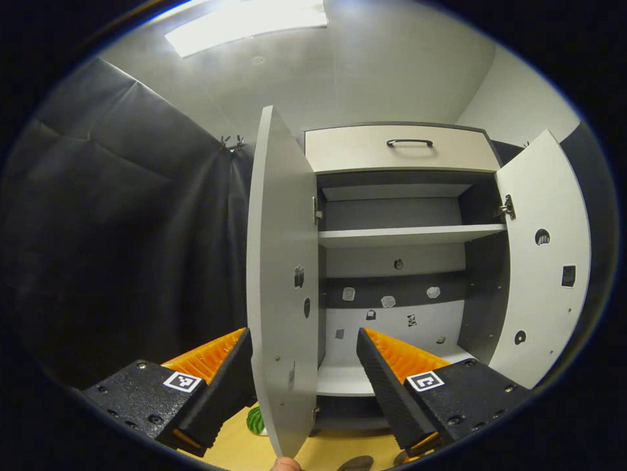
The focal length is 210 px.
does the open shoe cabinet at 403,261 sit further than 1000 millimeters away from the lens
No
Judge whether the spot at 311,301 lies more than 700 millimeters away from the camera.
No
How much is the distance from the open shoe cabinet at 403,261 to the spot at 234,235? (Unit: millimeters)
Roughly 670 millimeters in a straight line.
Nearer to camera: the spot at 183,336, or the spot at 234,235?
Pretty sure it's the spot at 183,336.
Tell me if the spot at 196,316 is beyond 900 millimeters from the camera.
No
